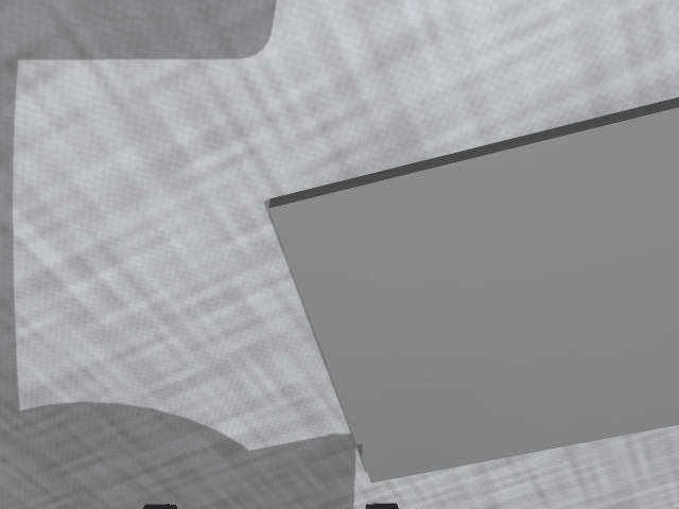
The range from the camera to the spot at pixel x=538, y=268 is 9.2 cm.
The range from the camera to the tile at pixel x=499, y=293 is 9.5 cm.
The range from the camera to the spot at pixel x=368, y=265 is 9.1 cm.
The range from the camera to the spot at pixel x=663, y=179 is 8.4 cm.
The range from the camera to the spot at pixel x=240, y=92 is 7.8 cm.
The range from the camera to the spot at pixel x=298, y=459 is 12.2 cm.
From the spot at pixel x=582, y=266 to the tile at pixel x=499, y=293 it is 1.4 cm.
